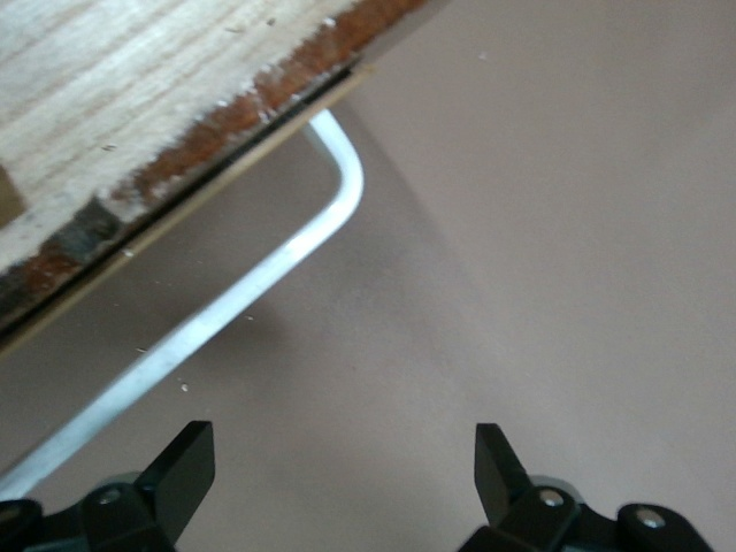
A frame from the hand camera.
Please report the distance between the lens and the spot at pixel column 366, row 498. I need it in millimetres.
301 millimetres

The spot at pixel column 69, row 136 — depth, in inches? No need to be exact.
6 inches

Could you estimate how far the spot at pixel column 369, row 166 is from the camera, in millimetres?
291 millimetres

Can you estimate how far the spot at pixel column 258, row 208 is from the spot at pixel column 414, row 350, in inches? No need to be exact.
5 inches

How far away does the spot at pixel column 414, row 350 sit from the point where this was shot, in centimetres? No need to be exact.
31 centimetres

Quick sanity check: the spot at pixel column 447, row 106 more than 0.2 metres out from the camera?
Yes

